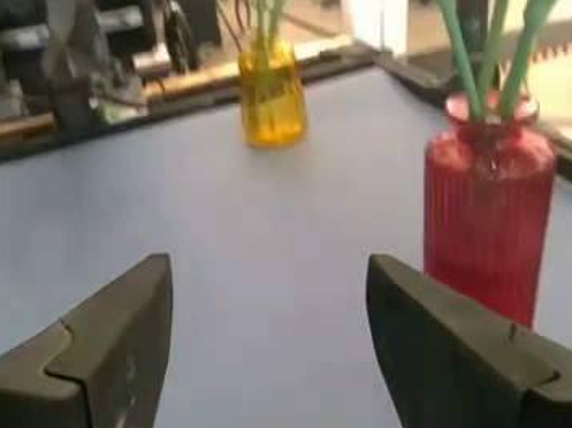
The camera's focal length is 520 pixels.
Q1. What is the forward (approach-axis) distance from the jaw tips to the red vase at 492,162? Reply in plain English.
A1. The approach-axis offset between the TCP and the red vase at 492,162 is 10.5cm.

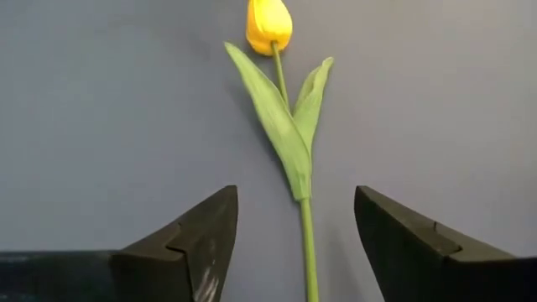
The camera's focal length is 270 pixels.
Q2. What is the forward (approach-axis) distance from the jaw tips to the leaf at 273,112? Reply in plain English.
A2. The approach-axis offset between the TCP and the leaf at 273,112 is 6.1cm.

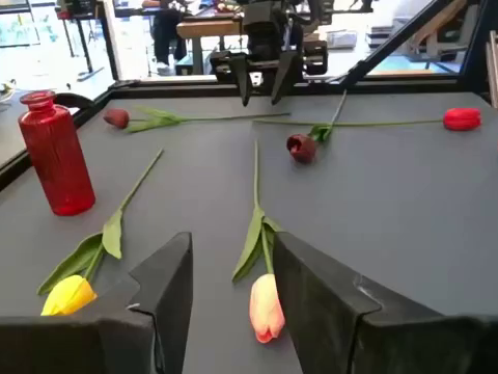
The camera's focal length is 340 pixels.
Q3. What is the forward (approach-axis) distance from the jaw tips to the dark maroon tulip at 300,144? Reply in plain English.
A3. The approach-axis offset between the TCP and the dark maroon tulip at 300,144 is 33.1cm.

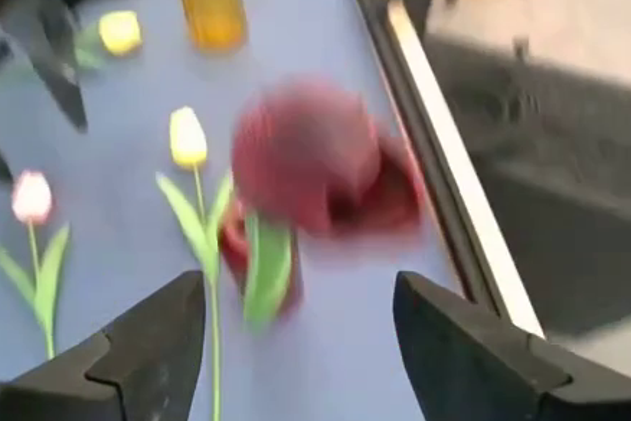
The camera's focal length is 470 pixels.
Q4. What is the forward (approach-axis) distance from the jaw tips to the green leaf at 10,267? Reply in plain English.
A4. The approach-axis offset between the TCP and the green leaf at 10,267 is 27.8cm.

